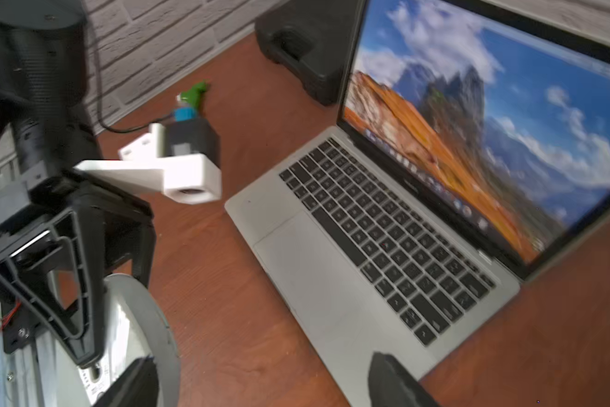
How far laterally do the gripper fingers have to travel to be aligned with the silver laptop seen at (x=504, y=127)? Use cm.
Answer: Right by 22 centimeters.
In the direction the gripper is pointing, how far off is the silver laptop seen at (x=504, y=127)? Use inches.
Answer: 9 inches.
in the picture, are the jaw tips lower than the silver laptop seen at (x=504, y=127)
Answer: Yes.
